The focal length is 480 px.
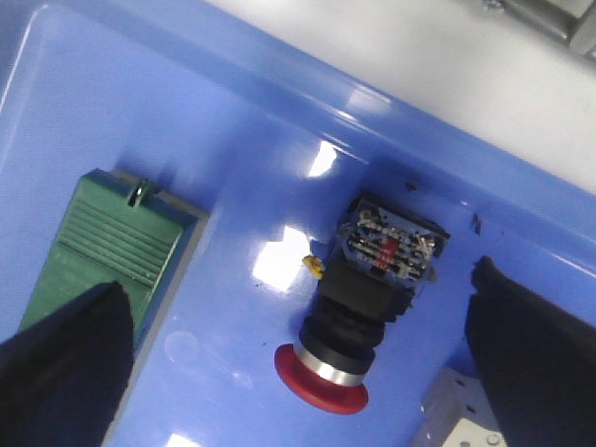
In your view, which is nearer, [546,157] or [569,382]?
[569,382]

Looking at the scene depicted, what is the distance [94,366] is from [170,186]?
121 mm

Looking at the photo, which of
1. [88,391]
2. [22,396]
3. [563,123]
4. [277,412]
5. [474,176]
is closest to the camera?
[22,396]

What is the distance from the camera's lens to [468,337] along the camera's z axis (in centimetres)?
11.8

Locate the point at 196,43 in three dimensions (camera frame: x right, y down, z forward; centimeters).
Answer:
(-3.5, -6.2, 16.6)

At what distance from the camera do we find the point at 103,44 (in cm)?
19.7

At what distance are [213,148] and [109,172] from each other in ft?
0.15

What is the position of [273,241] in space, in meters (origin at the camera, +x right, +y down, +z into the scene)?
(-0.010, 0.007, 0.203)

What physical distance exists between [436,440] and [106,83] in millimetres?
188

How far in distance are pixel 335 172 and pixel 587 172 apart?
95 millimetres

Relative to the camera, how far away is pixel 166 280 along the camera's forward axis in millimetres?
187

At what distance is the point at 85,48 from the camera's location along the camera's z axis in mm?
198

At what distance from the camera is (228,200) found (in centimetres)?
20.2

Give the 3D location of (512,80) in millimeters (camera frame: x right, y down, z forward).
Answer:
(81, -54, 182)

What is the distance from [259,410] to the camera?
220 millimetres

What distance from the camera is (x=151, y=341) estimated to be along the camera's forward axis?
0.22 meters

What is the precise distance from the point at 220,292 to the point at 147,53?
0.340 ft

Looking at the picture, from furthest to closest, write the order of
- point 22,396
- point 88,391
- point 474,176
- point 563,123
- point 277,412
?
point 277,412, point 563,123, point 474,176, point 88,391, point 22,396

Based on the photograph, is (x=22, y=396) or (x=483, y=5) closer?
(x=22, y=396)

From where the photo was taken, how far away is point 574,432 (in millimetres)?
78

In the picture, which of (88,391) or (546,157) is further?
(546,157)

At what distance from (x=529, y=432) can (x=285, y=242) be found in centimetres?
12.5

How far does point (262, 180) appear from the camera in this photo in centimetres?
19.8
